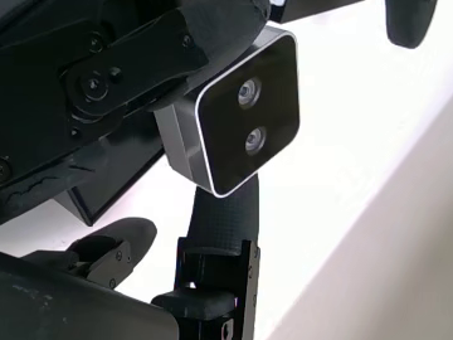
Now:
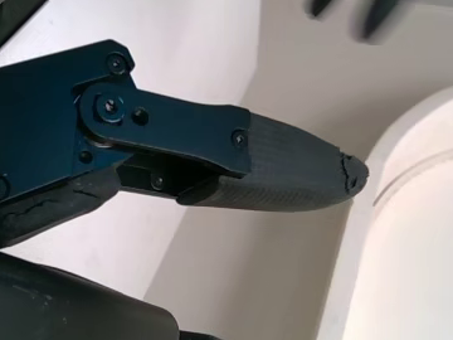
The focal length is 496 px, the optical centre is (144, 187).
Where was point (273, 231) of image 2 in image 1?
[438, 270]
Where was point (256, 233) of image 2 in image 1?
[415, 267]
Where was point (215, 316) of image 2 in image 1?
out of view
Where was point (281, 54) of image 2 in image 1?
out of view
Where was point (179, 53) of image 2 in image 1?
[375, 82]
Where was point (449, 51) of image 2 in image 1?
out of view
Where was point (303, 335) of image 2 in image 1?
out of view
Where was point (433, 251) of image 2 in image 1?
out of view
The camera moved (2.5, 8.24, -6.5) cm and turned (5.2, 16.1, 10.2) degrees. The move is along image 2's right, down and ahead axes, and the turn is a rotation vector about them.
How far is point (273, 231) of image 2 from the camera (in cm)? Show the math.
In image 1: (438, 270)
Lens distortion: small
Without the rotation = (438, 270) rotated by (-5.2, -16.1, -10.2) degrees = (288, 268)
Disparity in y = 268 - 231 = 37 px
Pixels from centre = 268 - 187 = 81 px
Depth = (focal length × move down - pixels from centre × move ahead) / disparity = (496 × 8.24 - 81 × (-6.5)) / 37 = (4087.04 - (-526.5)) / 37 = 4613.54 / 37 = 124.7 cm
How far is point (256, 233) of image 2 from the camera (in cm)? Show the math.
In image 1: (415, 267)
Lens distortion: small
Without the rotation = (415, 267) rotated by (-5.2, -16.1, -10.2) degrees = (270, 270)
Disparity in y = 270 - 233 = 37 px
Pixels from centre = 270 - 187 = 83 px
Depth = (focal length × move down - pixels from centre × move ahead) / disparity = (496 × 8.24 - 83 × (-6.5)) / 37 = (4087.04 - (-539.5)) / 37 = 4626.54 / 37 = 125.0 cm
